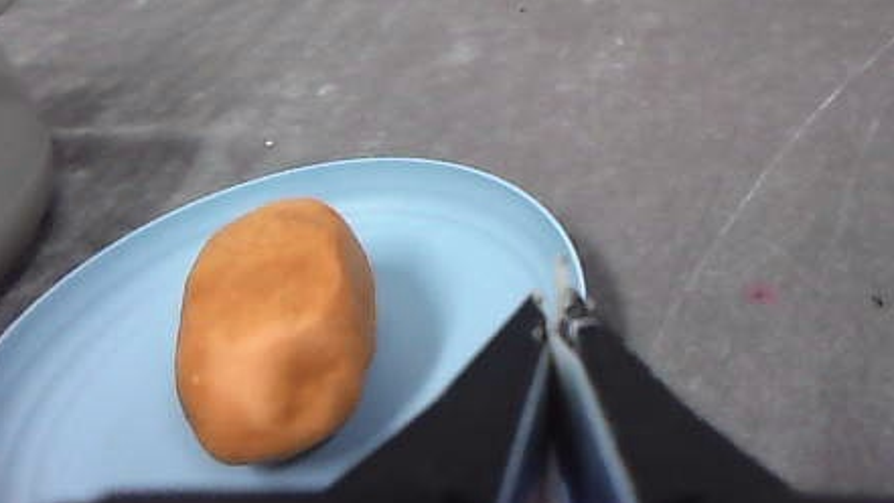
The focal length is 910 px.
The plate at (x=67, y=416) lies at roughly 0.30 m from the camera.
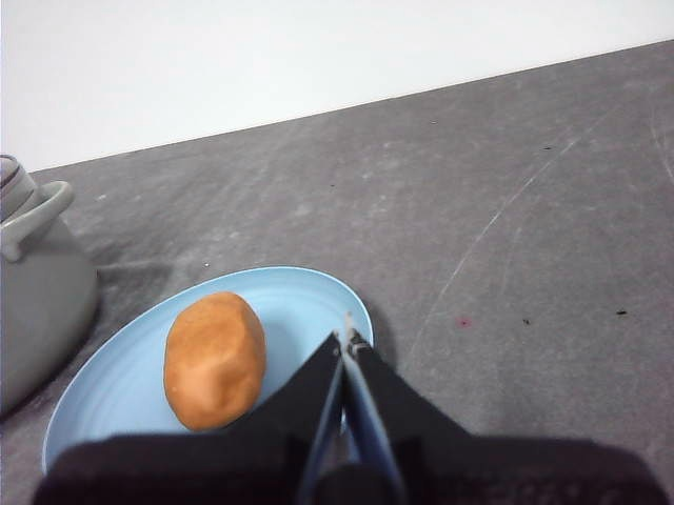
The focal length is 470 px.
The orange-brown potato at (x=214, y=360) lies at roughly 0.25 m from the camera.
